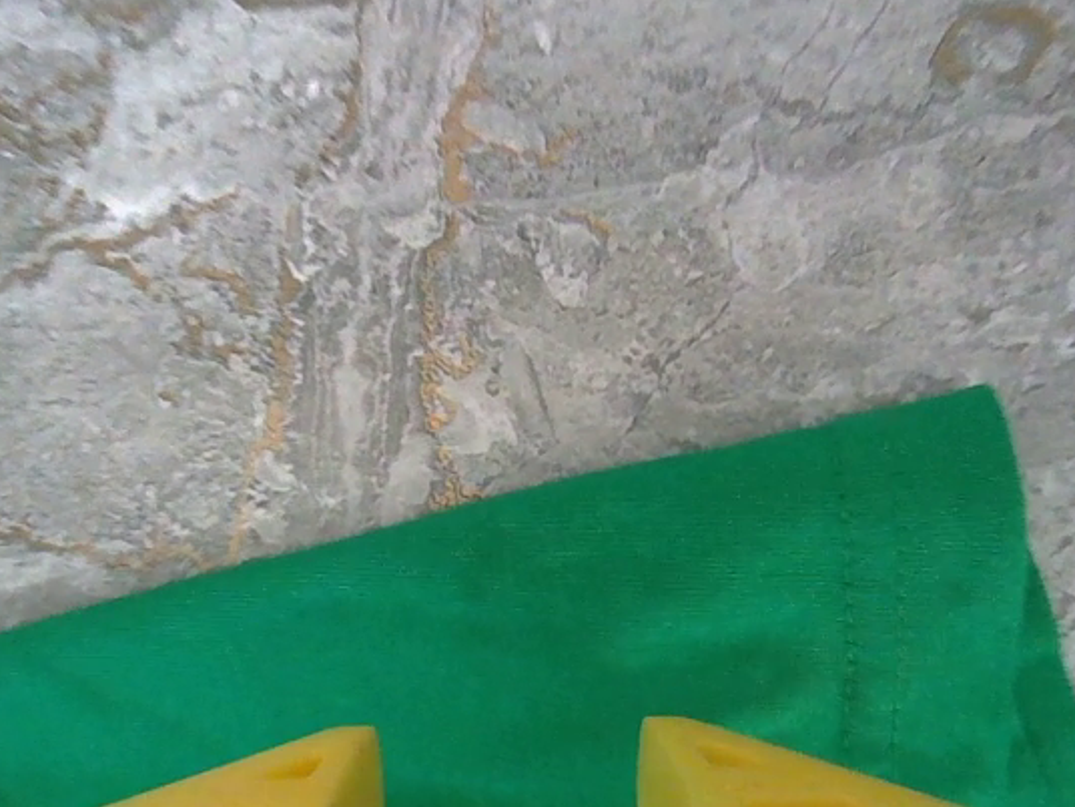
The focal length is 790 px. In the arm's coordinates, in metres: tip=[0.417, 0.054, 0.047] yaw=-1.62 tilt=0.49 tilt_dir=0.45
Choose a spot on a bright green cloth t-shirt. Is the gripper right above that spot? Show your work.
Bright green cloth t-shirt: at (520, 643)
Where the gripper would land: (552, 692)
Offset right in the image ≈ -0.004 m
Offset up in the image ≈ 0.007 m
Image right, in the arm's axes = (cos(yaw), sin(yaw)) = (cos(-1.62), sin(-1.62)) = (-0.049, -0.999)
Image up, in the arm's axes = (-sin(yaw), cos(yaw)) = (0.999, -0.049)
Move = offset right · image right + offset up · image up = -0.004 · (-0.049, -0.999) + 0.007 · (0.999, -0.049) = (0.007, 0.004) m
New position = tip + move = (0.417, 0.054) + (0.007, 0.004) = (0.424, 0.058) m
Length of the move = √(0.007² + 0.004²) = 0.008 m
Lined up (within 0.02 m)? 0.008 < 0.02, so yes
